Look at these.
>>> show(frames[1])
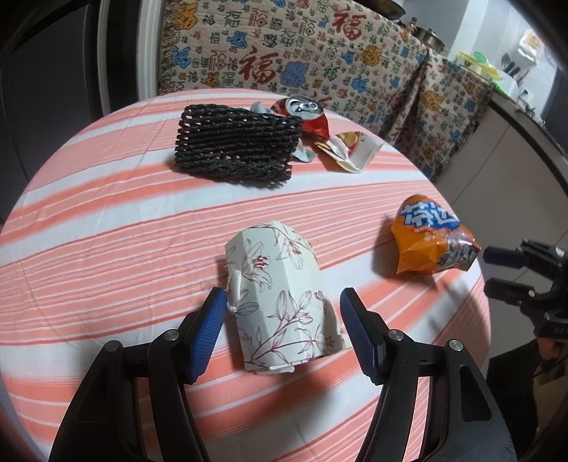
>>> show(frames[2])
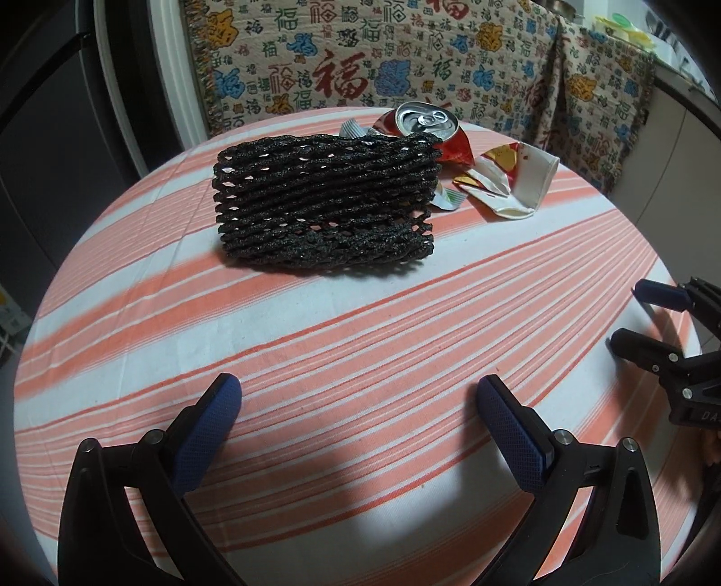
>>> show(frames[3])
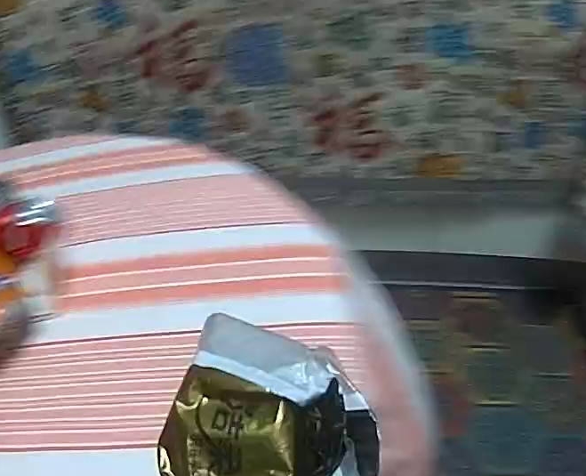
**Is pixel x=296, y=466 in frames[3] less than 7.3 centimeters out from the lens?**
No.

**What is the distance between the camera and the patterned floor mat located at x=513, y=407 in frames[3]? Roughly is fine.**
It's roughly 86 centimeters from the lens.

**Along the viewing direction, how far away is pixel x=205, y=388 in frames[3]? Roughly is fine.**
Approximately 12 centimeters.

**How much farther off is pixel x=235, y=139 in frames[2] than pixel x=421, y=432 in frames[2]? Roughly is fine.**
The gap is 19 centimeters.

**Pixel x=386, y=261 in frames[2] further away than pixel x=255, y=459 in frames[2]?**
Yes.

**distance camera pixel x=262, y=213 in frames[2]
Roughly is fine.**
Around 15 centimeters.

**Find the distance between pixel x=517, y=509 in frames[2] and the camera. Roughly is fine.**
8 centimeters, roughly.

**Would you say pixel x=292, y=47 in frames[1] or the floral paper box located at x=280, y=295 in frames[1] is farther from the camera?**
The more distant is pixel x=292, y=47 in frames[1].

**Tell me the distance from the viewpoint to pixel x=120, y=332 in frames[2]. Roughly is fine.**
Roughly 13 centimeters.

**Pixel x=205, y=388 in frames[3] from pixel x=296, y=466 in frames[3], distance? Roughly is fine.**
roughly 3 centimeters

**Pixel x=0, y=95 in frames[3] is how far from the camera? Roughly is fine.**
Maybe 83 centimeters.

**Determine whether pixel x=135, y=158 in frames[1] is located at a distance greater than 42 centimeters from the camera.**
No.

